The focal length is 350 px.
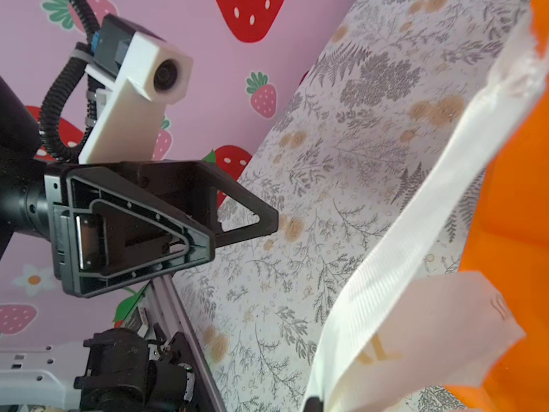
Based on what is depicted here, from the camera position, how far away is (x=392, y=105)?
1.646 ft

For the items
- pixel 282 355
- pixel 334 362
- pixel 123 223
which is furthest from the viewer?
pixel 282 355

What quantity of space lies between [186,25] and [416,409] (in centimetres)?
67.7

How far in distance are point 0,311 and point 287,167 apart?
22.60 inches

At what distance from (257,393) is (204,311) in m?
0.20

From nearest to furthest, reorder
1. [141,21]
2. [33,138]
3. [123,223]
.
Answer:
[123,223], [33,138], [141,21]

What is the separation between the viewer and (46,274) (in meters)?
0.72

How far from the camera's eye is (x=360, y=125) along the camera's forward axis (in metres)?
0.54

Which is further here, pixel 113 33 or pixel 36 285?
pixel 36 285

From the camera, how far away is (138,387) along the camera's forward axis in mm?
456

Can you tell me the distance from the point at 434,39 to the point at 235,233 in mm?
436

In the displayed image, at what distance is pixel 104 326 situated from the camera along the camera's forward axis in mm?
802

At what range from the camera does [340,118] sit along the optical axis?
581 millimetres

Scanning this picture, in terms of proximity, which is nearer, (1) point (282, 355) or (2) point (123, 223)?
(2) point (123, 223)

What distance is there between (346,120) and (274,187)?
0.17 metres

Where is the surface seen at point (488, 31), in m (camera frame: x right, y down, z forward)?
(0.284, -0.216, 0.430)

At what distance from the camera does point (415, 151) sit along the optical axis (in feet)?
1.41

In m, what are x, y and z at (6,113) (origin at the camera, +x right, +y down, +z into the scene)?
(-0.162, -0.053, 0.246)

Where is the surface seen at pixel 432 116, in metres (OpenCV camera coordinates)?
(0.210, -0.111, 0.435)

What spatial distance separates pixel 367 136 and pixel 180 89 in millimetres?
337

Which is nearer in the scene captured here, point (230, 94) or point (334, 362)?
point (334, 362)

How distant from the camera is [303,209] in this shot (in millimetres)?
542

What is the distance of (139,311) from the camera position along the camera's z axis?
0.74 m
